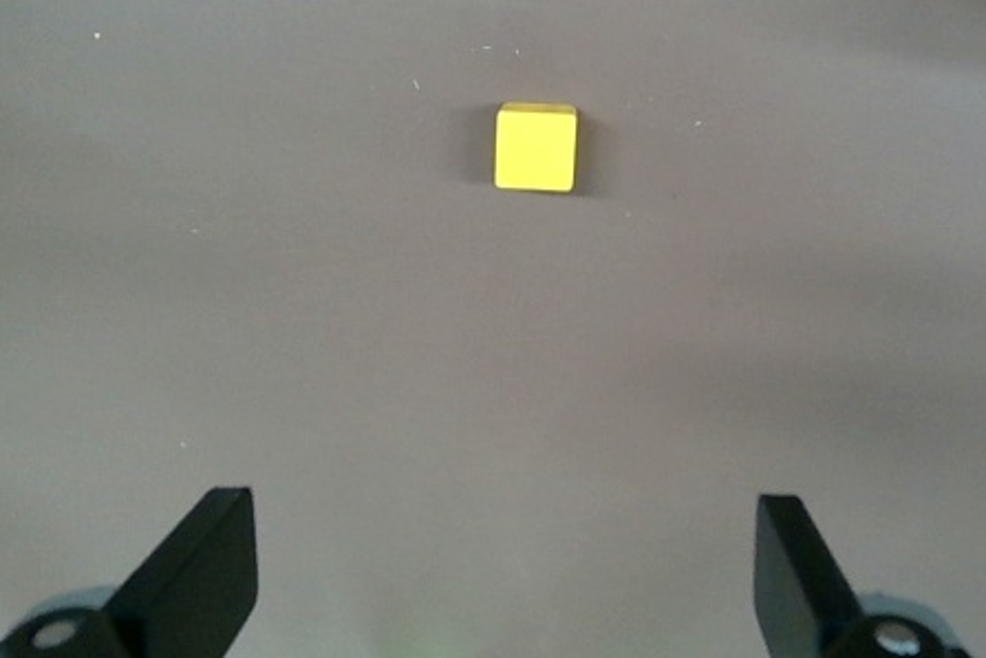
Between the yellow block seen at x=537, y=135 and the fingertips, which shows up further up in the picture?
the yellow block seen at x=537, y=135
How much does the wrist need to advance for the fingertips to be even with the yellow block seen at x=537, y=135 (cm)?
38.1
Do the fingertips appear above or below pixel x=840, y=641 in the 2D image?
above
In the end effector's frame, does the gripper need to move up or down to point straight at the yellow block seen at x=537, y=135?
up
